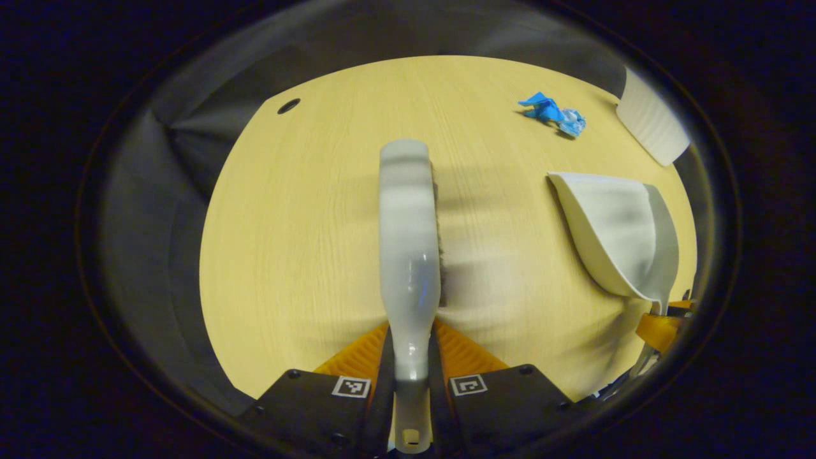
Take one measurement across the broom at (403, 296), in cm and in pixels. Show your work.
Real size ≈ 3.5 cm
Edges: (381, 298), (439, 295)
Size in the image = √((439 − 381)² + (298 − 295)²) = 58 px
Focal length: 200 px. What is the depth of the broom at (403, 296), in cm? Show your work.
Distance = focal length × real size / size in the image = 200 × 3.5 / 58 = 12.1 cm
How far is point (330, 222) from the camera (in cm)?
19.0
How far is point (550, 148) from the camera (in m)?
0.186
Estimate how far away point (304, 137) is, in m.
0.239
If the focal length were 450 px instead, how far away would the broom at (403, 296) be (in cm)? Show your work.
Distance = focal length × real size / size in the image = 450 × 3.5 / 58 = 27.2 cm
